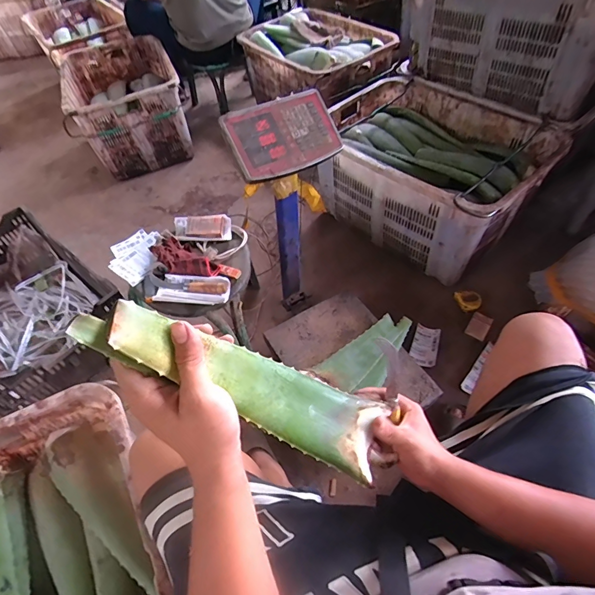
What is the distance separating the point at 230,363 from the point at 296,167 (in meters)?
0.568

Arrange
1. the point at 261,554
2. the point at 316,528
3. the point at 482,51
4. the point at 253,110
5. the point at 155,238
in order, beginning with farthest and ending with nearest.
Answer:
the point at 482,51 → the point at 155,238 → the point at 253,110 → the point at 316,528 → the point at 261,554

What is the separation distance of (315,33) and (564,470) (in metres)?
1.880

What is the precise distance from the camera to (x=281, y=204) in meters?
0.935

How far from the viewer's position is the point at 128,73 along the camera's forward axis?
209.4 cm

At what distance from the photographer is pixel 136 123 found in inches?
65.14

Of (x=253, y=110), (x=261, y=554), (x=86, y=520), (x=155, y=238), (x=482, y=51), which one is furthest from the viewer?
(x=482, y=51)

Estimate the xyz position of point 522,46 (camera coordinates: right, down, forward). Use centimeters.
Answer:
(72.8, -81.0, 123.4)

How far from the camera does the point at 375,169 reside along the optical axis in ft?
3.753

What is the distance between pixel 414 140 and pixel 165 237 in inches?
37.15

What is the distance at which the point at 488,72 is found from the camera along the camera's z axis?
1363mm

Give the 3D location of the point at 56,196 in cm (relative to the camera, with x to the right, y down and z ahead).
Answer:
(-119.2, -50.0, 188.6)

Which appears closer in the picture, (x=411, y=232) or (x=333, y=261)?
(x=411, y=232)

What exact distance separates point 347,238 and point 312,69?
0.720m

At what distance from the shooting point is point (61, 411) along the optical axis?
2.365ft

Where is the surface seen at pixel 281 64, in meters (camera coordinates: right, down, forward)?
(-0.070, -1.030, 1.687)

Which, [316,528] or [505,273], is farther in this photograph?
[505,273]

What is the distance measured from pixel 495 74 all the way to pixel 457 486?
1453 millimetres

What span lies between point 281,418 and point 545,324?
0.495m

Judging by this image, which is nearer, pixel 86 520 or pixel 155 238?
pixel 86 520

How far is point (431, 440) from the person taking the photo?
482mm

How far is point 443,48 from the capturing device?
4.456 feet

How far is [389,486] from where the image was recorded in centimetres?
51.9
